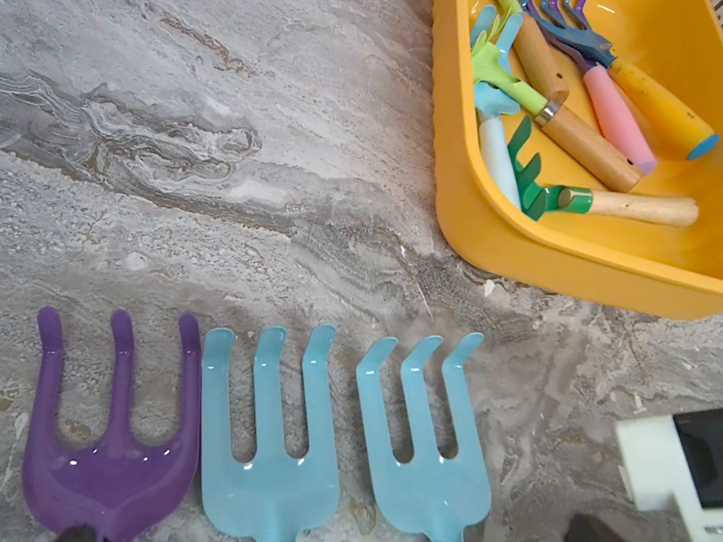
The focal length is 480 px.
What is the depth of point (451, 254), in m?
0.31
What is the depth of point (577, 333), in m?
0.31
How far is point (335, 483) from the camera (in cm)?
23.1
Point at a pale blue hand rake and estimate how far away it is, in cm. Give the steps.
Location: (270, 497)
Edges: (203, 507), (337, 504)
Size in the image = sqrt((337 - 203)**2 + (507 - 504)**2) = 134 px
Actual size ~ 6.1 cm
Distance from the camera = focal length * actual size / size in the image = 480 * 6.1 / 134 = 21.9 cm
